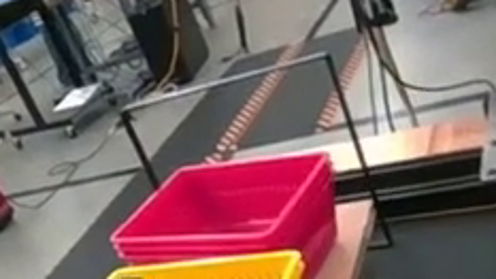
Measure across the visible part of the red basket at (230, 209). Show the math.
Actual size ≈ 16.6 cm
Opposite edges: (128, 219), (335, 219)
Size in pixels = 335 − 128 = 207 px
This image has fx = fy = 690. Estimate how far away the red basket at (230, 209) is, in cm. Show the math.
Depth = focal length × actual size / size in pixels = 690 × 16.6 / 207 = 55.3 cm
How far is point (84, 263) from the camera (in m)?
2.878
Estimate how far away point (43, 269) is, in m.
3.032
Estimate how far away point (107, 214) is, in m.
3.240
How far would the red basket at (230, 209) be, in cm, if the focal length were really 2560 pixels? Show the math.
Depth = focal length × actual size / size in pixels = 2560 × 16.6 / 207 = 205.3 cm
